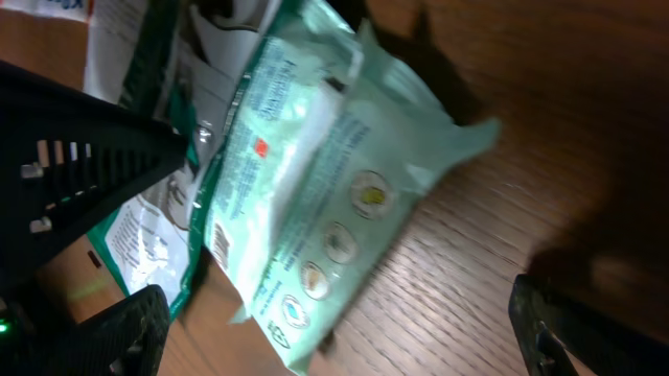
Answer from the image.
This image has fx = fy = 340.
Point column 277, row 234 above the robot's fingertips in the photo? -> yes
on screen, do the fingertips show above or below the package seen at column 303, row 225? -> below
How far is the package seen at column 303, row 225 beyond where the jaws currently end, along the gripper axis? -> 19 mm
